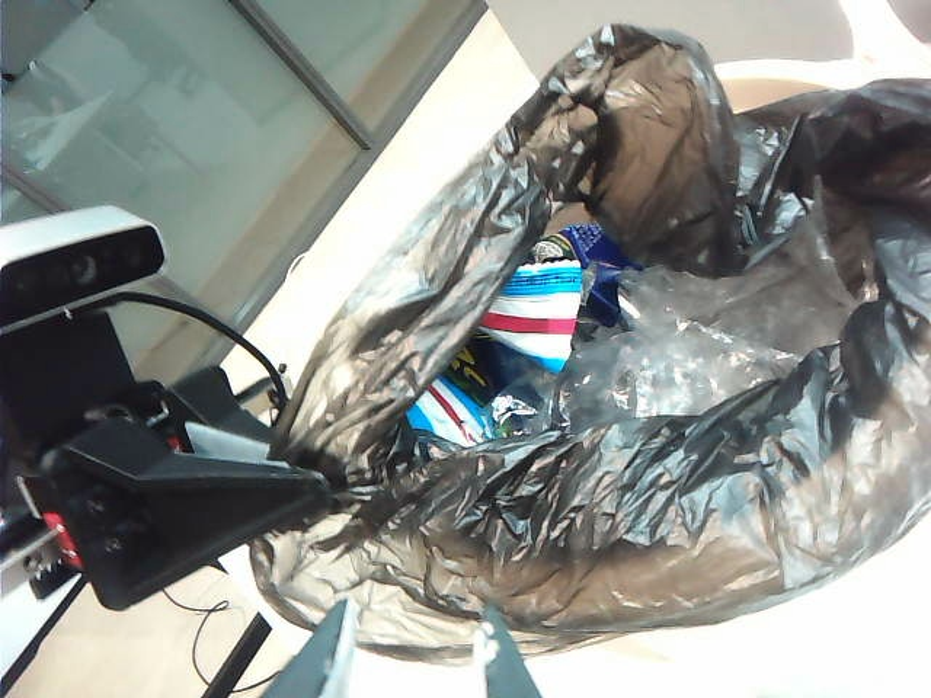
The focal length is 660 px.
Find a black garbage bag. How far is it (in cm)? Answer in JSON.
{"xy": [613, 524], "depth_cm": 17.0}
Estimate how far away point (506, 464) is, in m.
0.192
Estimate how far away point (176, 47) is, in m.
2.595
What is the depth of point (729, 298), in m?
0.237
